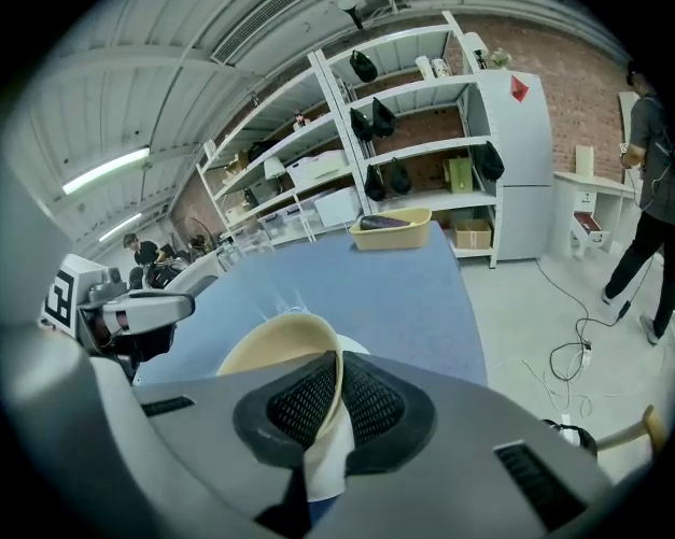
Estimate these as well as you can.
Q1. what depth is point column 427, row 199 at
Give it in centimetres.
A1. 119.1 cm

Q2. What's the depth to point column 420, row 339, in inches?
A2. 5.5 in

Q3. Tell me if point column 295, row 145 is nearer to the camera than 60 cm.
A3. no

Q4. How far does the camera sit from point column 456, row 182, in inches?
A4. 41.6 in

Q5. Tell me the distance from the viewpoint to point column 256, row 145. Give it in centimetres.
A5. 122.2 cm

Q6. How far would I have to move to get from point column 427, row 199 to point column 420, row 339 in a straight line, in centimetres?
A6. 140.6 cm

